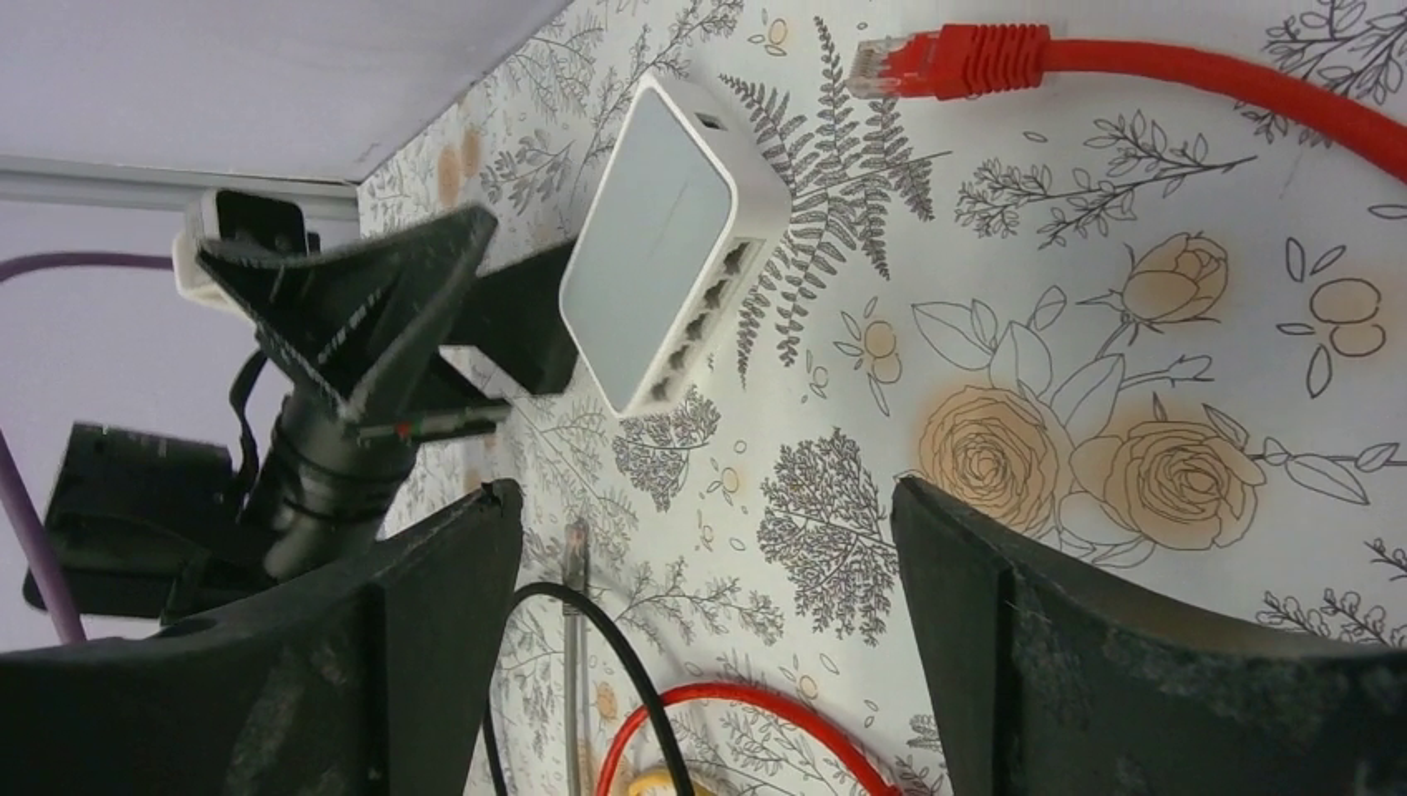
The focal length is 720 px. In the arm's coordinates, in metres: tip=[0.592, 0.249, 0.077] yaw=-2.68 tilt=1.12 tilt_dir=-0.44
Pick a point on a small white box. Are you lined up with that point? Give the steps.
Small white box: pixel (691, 206)
Going straight down, the gripper lands at: (911, 460)
Offset right in the picture ≈ -0.065 m
Offset up in the picture ≈ 0.074 m
Picture right, in the arm's axes = (cos(yaw), sin(yaw)) = (cos(-2.68), sin(-2.68)) = (-0.895, -0.445)
Picture up, in the arm's axes = (-sin(yaw), cos(yaw)) = (0.445, -0.895)
Move = offset right · picture right + offset up · picture up = -0.065 · (-0.895, -0.445) + 0.074 · (0.445, -0.895) = (0.091, -0.037) m
New position = tip + move = (0.592, 0.249) + (0.091, -0.037) = (0.683, 0.212) m
Length of the move = √(0.091² + (-0.037)²) = 0.098 m
Lined up (within 0.02 m)? 0.098 ≥ 0.02, so no
